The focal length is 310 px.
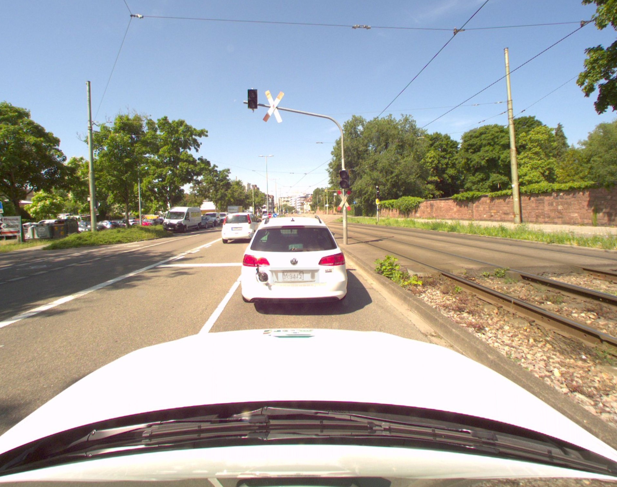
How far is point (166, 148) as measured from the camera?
29464mm

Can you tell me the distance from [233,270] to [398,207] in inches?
1420

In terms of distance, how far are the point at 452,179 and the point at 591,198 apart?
65354 mm

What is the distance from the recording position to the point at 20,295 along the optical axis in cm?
591

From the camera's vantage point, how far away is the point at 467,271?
24.5 ft

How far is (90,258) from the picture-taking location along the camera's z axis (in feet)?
38.5

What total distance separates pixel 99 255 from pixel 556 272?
589 inches

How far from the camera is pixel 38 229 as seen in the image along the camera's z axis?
82.5ft

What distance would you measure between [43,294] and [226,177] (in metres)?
50.6

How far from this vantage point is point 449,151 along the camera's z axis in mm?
77084

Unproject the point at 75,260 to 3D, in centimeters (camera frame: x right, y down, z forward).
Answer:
(-883, 63, 1132)

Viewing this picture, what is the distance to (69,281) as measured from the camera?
7.16 metres

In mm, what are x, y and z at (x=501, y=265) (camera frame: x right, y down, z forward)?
(4151, 432, 7270)

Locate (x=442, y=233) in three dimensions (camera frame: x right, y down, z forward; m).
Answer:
(6.82, -0.60, 16.83)

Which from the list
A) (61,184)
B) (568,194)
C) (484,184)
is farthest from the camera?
(484,184)

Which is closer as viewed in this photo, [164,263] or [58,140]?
[164,263]

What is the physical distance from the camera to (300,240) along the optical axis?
4635mm

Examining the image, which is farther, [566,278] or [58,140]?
[58,140]

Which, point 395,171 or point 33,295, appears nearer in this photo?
point 33,295

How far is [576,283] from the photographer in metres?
6.44

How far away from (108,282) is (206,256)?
4.27m

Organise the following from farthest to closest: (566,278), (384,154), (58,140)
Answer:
(384,154) → (58,140) → (566,278)

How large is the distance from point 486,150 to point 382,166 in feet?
125
